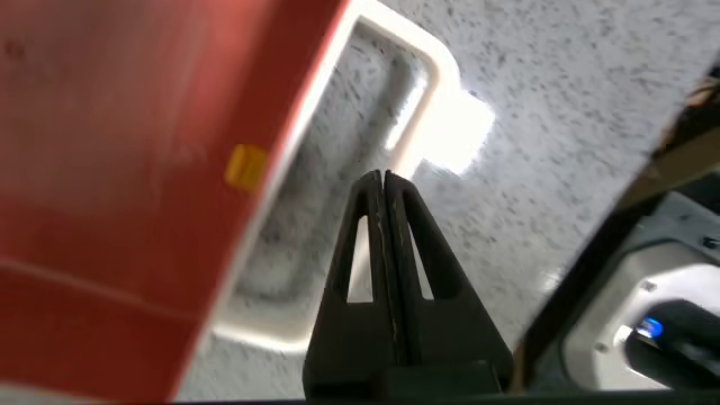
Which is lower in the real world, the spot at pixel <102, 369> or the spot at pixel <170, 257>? spot at pixel <170, 257>
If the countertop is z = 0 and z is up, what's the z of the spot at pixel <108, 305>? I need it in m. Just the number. 0.020
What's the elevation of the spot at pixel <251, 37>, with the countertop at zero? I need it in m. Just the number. 0.016
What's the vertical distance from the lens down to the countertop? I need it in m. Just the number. 0.174
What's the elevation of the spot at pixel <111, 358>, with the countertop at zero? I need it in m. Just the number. 0.040
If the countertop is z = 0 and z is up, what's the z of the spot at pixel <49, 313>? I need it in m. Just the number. 0.029
